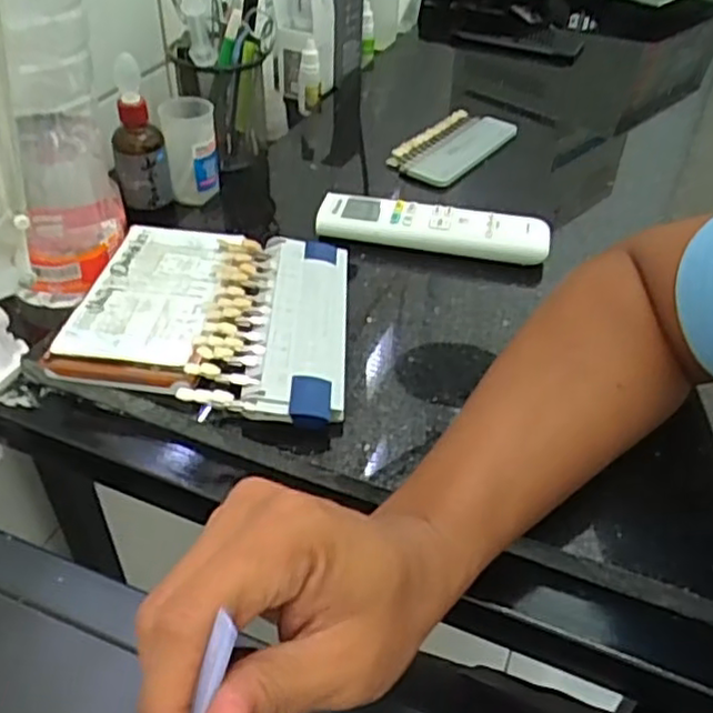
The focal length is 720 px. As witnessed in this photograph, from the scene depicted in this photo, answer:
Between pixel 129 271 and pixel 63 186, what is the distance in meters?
0.077

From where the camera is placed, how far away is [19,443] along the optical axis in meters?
0.457

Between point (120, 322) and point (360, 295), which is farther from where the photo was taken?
point (360, 295)

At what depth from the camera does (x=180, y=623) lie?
0.219 m

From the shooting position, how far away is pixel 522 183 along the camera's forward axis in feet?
4.389

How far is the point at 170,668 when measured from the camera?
216 mm

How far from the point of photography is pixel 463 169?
0.673 meters

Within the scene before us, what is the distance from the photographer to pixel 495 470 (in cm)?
33.2

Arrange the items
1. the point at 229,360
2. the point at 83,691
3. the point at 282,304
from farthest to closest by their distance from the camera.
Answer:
the point at 83,691
the point at 282,304
the point at 229,360

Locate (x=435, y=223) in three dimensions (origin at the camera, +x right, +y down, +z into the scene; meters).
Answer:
(0.061, -0.102, 0.558)

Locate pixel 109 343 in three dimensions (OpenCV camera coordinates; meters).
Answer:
(-0.151, -0.008, 0.444)

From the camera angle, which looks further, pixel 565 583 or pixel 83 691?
pixel 83 691

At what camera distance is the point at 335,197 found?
583 millimetres

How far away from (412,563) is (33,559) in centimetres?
26.3

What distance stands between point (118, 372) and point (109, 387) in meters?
0.016

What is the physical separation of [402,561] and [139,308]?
0.276 meters

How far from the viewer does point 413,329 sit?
0.493m

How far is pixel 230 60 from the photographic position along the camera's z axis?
643 millimetres

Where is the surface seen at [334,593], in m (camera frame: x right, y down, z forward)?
(-0.007, 0.082, 0.250)

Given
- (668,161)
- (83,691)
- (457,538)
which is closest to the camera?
(457,538)

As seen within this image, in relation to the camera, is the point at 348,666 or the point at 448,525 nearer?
the point at 348,666

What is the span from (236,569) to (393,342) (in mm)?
268

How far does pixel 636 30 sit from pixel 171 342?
0.956 metres
